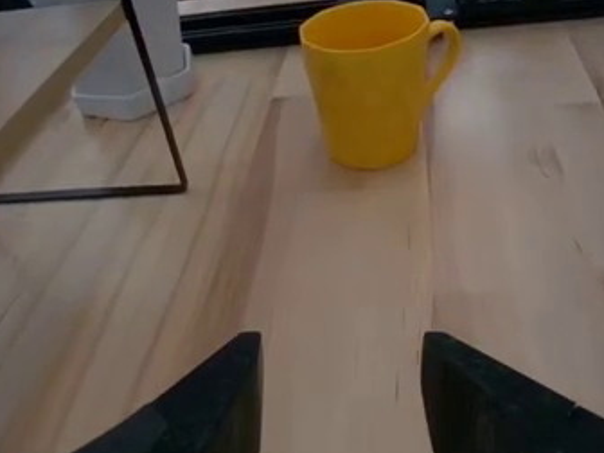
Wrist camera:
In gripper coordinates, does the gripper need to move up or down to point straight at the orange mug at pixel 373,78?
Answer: Move the gripper up.
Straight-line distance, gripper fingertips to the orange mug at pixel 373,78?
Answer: Something like 30.7 cm.
